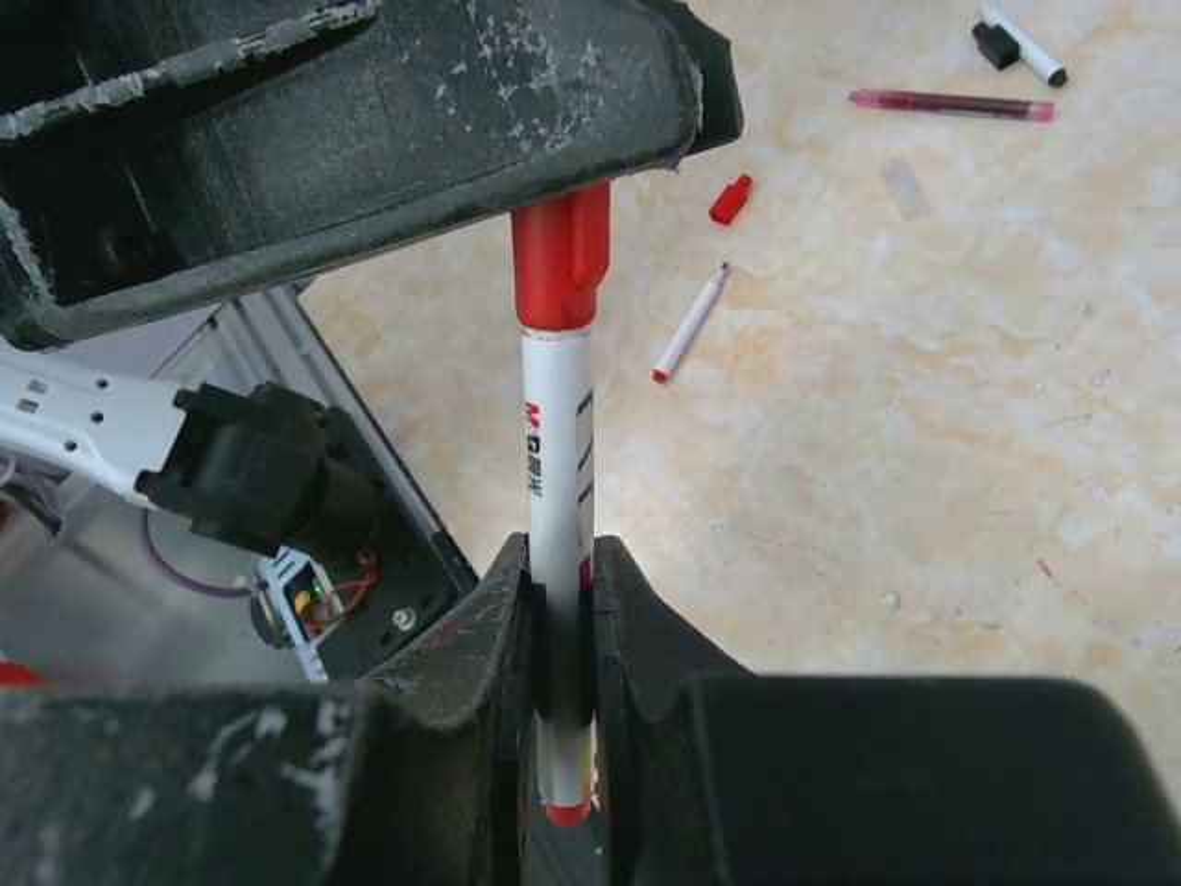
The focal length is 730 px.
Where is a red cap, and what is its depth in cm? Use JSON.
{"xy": [724, 211], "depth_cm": 46.2}
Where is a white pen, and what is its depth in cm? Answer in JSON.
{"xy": [691, 323], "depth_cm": 44.5}
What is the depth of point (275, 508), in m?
0.385
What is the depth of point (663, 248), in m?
0.483
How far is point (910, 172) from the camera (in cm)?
42.7
